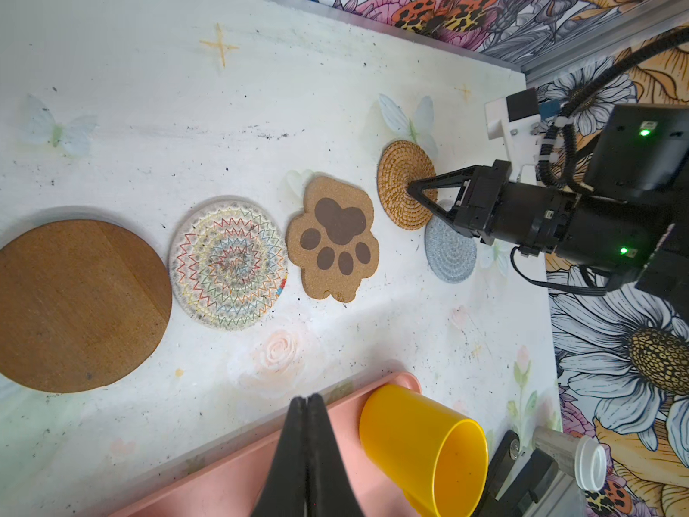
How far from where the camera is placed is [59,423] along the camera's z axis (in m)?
0.178

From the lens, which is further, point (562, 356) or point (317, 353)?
point (562, 356)

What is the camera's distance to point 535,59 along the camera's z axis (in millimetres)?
596

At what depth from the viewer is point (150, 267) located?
0.202m

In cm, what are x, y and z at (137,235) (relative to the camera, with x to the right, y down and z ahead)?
(-15.4, -1.6, 19.7)

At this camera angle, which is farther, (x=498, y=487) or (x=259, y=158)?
(x=498, y=487)

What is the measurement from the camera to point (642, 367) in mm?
597

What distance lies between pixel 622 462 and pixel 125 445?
85.3 centimetres

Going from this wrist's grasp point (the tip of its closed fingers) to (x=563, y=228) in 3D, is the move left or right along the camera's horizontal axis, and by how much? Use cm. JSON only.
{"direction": "right", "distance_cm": 20.9}

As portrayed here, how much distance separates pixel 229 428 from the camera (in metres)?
0.248

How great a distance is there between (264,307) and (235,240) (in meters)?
0.063

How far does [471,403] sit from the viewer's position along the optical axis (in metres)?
0.465

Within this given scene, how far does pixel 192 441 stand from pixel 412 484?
188mm

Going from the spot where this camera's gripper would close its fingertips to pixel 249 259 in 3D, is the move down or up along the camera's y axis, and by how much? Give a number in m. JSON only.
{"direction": "up", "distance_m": 0.047}

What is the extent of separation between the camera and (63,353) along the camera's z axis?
171 mm

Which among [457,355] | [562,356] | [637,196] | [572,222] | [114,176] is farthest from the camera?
[562,356]

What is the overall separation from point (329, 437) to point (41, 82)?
0.274 metres

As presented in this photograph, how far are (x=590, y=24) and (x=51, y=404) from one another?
2.711 feet

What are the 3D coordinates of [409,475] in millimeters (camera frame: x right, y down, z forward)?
(54, 173, 264)

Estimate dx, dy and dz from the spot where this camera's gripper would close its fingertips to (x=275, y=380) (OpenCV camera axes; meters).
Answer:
(-0.054, 0.060, 0.179)

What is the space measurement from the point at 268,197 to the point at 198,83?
108 millimetres

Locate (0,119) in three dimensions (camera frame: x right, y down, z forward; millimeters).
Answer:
(-224, -85, 159)

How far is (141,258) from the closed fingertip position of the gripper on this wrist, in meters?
0.179

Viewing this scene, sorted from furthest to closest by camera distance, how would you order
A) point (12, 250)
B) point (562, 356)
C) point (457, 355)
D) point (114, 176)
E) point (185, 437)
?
point (562, 356) → point (457, 355) → point (185, 437) → point (114, 176) → point (12, 250)

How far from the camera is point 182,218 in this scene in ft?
0.738

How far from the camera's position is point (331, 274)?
12.04 inches

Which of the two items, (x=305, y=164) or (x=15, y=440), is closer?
(x=15, y=440)
